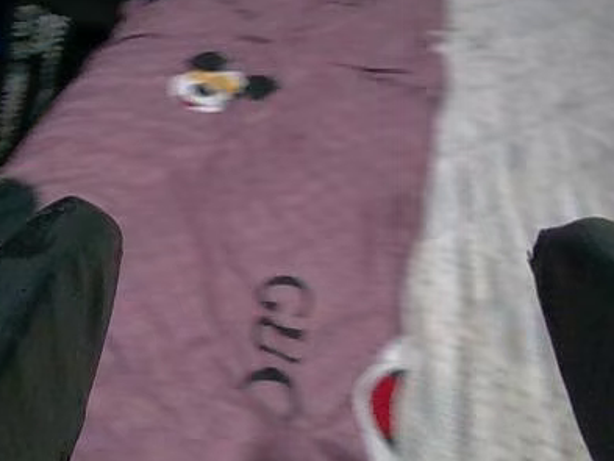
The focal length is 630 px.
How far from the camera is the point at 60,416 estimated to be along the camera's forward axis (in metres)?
0.08

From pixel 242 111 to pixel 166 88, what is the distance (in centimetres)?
10.4

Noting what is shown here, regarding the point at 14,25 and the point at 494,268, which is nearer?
the point at 494,268

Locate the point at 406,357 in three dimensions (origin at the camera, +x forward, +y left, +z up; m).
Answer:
(0.500, -0.076, -0.097)

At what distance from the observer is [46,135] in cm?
67.9

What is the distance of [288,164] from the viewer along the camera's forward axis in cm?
66.7

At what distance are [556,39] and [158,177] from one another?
0.71 metres

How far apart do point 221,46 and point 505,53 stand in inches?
16.91

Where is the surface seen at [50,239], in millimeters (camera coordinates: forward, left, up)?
(79, 33, -1)

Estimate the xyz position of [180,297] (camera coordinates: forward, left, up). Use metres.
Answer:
(0.522, 0.105, -0.055)

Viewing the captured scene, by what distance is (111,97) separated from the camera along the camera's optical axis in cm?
73.7

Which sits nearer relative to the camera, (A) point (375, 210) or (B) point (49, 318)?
(B) point (49, 318)

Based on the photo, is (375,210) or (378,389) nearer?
(378,389)

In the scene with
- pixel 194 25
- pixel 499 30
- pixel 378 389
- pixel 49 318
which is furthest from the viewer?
pixel 499 30

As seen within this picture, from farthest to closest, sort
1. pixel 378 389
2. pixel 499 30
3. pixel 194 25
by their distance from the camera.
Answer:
pixel 499 30
pixel 194 25
pixel 378 389

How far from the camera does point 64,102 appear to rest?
73.6 cm

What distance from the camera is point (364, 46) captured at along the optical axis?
34.29 inches

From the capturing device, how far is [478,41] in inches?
38.78

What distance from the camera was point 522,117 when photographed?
0.84m

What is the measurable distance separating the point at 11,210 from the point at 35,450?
0.57 meters

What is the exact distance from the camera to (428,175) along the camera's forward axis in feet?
2.31

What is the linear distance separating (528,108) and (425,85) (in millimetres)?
148

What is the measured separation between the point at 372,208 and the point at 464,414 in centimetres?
20.7
